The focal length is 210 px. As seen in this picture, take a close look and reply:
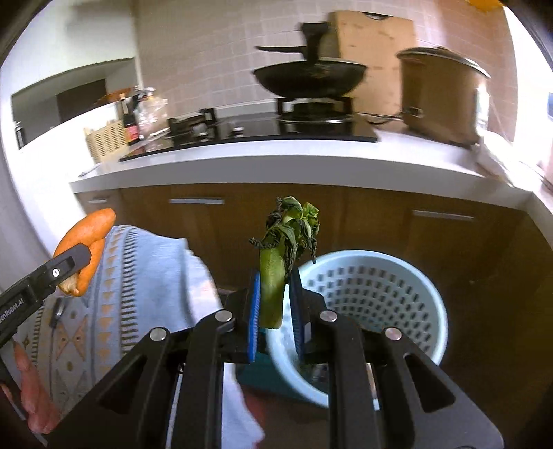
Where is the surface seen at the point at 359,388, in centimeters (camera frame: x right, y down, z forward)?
(2.2, 4.4, 4.1)

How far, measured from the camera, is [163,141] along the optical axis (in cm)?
57.0

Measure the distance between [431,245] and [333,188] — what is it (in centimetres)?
25.1

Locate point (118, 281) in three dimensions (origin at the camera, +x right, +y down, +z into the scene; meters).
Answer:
(-0.265, 0.095, 0.275)

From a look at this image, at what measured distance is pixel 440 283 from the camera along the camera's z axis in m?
0.410

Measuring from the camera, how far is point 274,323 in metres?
0.108

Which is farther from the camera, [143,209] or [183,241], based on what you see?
[143,209]

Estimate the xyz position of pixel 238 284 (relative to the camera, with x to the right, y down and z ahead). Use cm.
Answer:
(-11.0, 17.5, 60.0)

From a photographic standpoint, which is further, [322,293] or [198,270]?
[322,293]

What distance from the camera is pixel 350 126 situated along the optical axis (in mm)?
420

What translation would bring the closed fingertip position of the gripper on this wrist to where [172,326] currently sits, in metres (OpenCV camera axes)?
(-0.132, 0.092, 0.094)

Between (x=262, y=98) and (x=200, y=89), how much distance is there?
31.5 cm

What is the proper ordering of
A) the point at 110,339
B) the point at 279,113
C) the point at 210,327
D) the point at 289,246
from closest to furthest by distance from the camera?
the point at 210,327
the point at 289,246
the point at 110,339
the point at 279,113

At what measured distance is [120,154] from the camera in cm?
65.2

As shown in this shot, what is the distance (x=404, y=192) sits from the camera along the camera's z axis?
1.012ft

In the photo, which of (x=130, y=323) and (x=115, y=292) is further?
(x=115, y=292)

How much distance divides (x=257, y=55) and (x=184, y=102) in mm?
431

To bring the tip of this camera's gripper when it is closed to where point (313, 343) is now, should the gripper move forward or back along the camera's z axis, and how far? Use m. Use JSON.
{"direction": "back", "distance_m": 0.063}

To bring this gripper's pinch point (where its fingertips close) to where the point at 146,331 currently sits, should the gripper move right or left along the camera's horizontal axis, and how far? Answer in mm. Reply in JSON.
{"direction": "left", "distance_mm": 170}

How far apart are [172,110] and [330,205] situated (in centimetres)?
99.8

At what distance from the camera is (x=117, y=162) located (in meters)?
0.522

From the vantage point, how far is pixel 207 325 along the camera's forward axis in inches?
2.70

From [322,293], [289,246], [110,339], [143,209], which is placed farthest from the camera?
[143,209]

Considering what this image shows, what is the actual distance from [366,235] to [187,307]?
0.334m

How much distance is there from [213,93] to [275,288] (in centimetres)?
99.1

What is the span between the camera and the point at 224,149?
37.9 centimetres

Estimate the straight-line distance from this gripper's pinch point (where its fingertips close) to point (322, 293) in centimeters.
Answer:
29.6
